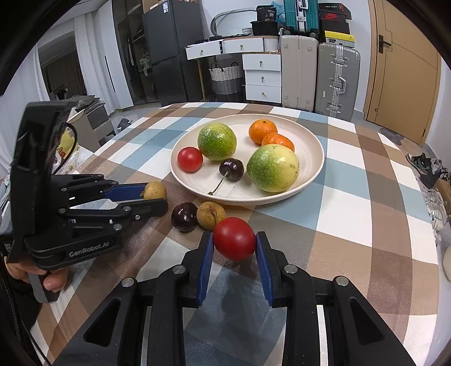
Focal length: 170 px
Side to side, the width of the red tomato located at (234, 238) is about 3.1 centimeters.
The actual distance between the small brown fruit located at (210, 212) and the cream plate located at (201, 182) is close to 6.6 centimeters.
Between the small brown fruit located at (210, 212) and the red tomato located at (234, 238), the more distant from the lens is the small brown fruit.
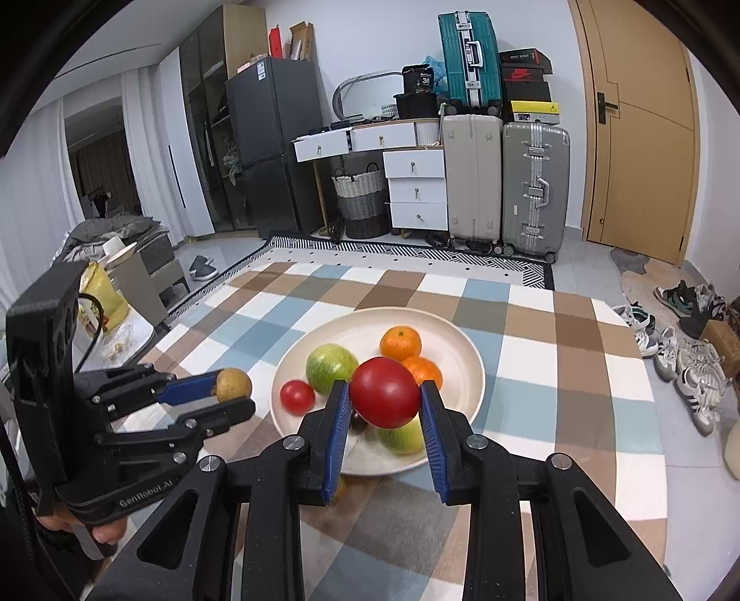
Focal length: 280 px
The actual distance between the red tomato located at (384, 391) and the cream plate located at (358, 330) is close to 21.6 centimeters.
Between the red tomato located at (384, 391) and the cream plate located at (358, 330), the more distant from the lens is the cream plate.
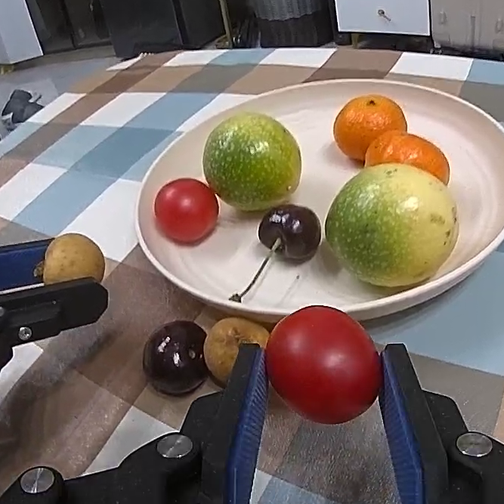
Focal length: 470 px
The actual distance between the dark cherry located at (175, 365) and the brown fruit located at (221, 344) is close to 1.9 centimeters.
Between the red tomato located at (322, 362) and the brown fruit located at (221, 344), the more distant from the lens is the brown fruit.
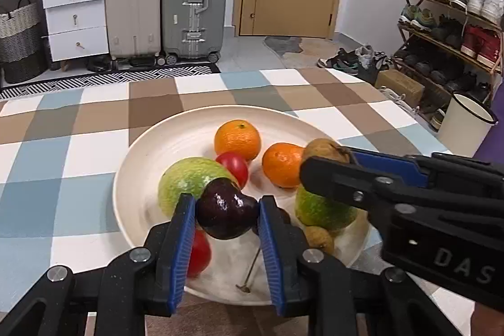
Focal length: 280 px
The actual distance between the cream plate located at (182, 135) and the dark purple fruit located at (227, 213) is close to 15.4 centimeters.
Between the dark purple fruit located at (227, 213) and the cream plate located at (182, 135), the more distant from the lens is the cream plate.
